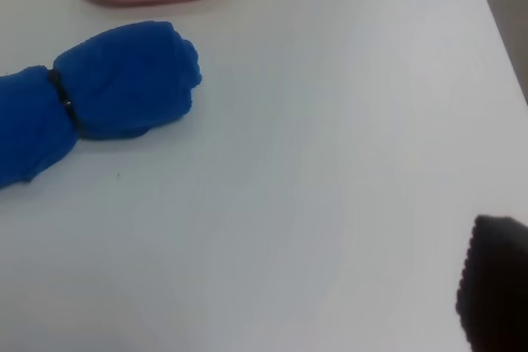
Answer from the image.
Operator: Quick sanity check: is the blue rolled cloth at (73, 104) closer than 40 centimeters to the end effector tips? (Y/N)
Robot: Y.
